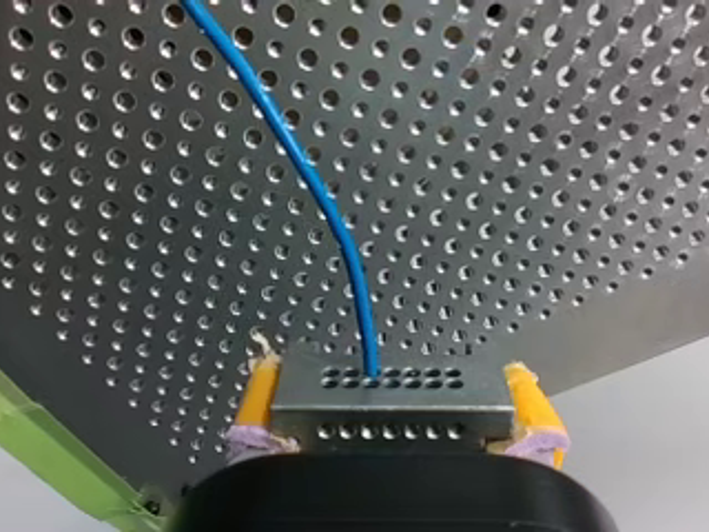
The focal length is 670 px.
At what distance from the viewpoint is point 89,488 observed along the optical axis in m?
0.44

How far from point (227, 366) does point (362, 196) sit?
0.13m

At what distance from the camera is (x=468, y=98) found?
1.005 ft

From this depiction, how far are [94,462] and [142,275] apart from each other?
0.502 feet

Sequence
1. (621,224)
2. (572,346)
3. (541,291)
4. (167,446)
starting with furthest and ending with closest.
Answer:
(167,446) → (572,346) → (541,291) → (621,224)

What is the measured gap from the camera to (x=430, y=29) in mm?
289

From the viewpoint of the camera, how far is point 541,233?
1.147 feet

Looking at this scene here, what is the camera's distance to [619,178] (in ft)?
1.10

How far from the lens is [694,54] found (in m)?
0.30

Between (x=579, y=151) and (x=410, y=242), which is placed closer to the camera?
(x=579, y=151)

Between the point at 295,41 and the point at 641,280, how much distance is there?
0.23m

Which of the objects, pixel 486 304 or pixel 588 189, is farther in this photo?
pixel 486 304

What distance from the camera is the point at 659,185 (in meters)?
0.34

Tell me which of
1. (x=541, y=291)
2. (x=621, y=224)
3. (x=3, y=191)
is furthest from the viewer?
(x=541, y=291)

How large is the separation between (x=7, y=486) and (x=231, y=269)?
22.9 centimetres

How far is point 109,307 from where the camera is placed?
1.179 feet

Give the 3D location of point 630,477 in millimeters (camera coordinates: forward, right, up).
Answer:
(477, 202, -155)

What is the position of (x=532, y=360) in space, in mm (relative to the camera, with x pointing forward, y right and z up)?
(402, 109, -58)

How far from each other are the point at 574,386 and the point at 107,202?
294 millimetres

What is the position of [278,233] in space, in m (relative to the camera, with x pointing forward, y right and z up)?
(0.340, -0.039, 0.016)

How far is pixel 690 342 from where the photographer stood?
0.40m

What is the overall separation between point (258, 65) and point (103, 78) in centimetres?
6.6

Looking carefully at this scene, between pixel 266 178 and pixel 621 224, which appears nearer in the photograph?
pixel 266 178
